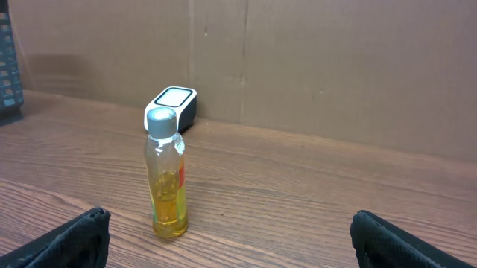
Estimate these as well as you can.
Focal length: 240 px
> Which way must the camera pan, right or left, for the silver cap at (x=161, y=115) to leave the frame without ever passing the middle?
right
> In an upside-down mirrored copy of this picture, flipped only top to bottom, which half holds the bottle at (x=165, y=147): right or left?
left
